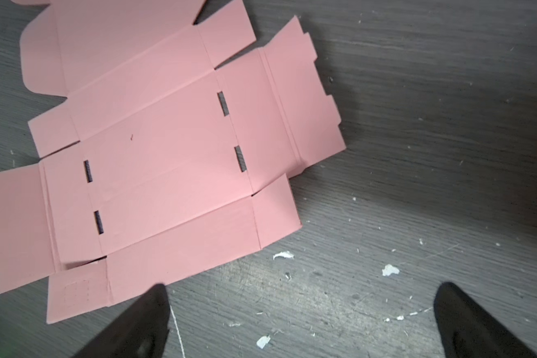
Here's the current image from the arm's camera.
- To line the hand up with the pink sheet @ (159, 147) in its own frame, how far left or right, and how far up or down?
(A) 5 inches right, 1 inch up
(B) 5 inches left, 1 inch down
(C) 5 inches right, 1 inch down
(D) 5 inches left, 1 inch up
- B
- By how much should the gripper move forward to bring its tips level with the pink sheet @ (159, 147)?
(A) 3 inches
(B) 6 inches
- B
